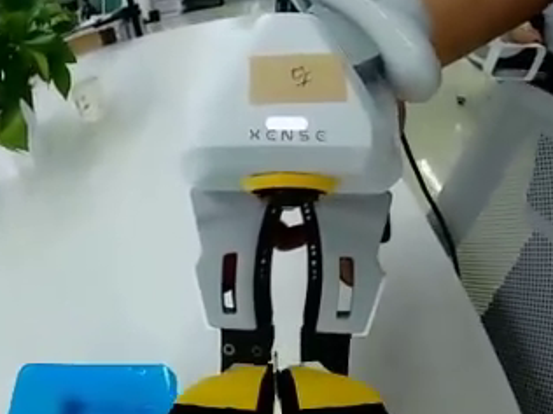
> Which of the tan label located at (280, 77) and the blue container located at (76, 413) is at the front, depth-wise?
tan label
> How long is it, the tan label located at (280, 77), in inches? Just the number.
1.0
